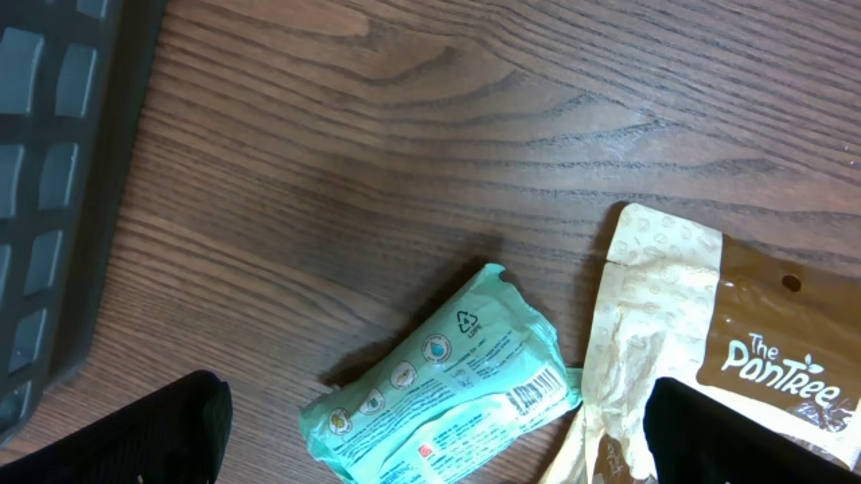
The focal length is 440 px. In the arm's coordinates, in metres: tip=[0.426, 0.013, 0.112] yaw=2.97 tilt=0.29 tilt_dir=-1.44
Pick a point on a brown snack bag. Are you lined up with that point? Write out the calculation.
Brown snack bag: pixel (724, 317)
Spot straight below the gripper: (452, 269)
Gap right in the image ≈ 0.110 m
Gap up in the image ≈ -0.008 m
Image right, in the arm's axes = (cos(yaw), sin(yaw)) = (cos(2.97), sin(2.97)) = (-0.985, 0.171)
Image up, in the arm's axes = (-sin(yaw), cos(yaw)) = (-0.171, -0.985)
Move = gap right · image right + gap up · image up = 0.110 · (-0.985, 0.171) + (-0.008) · (-0.171, -0.985) = (-0.107, 0.027) m
Target = tip + move = (0.426, 0.013) + (-0.107, 0.027) = (0.319, 0.040) m
Length of the move = √((-0.107)² + 0.027²) = 0.110 m
Lined up (within 0.02 m)? 0.110 ≥ 0.02, so no
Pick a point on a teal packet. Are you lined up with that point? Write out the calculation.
Teal packet: pixel (471, 383)
Spot straight below the gripper: (452, 269)
Gap right in the image ≈ 0.011 m
Gap up in the image ≈ -0.046 m
Image right, in the arm's axes = (cos(yaw), sin(yaw)) = (cos(2.97), sin(2.97)) = (-0.985, 0.171)
Image up, in the arm's axes = (-sin(yaw), cos(yaw)) = (-0.171, -0.985)
Move = gap right · image right + gap up · image up = 0.011 · (-0.985, 0.171) + (-0.046) · (-0.171, -0.985) = (-0.003, 0.047) m
Target = tip + move = (0.426, 0.013) + (-0.003, 0.047) = (0.423, 0.060) m
Length of the move = √((-0.003)² + 0.047²) = 0.047 m
Lined up (within 0.02 m)? 0.047 ≥ 0.02, so no
